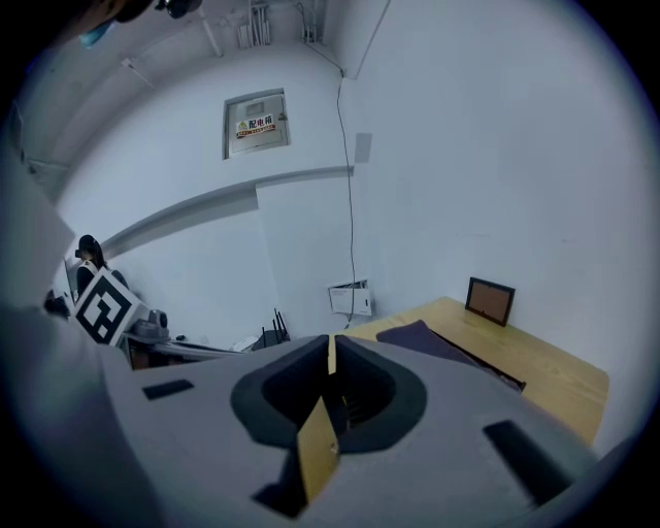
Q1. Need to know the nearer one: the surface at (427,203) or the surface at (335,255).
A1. surface at (427,203)

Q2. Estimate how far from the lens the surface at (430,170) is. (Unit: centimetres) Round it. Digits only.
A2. 48

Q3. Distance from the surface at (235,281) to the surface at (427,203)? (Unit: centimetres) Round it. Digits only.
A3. 125

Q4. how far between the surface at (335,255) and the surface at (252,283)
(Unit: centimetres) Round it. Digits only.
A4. 64

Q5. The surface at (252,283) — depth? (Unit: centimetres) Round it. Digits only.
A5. 106

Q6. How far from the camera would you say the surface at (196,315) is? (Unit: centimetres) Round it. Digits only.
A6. 101

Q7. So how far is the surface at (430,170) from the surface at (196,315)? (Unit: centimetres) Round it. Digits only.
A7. 177

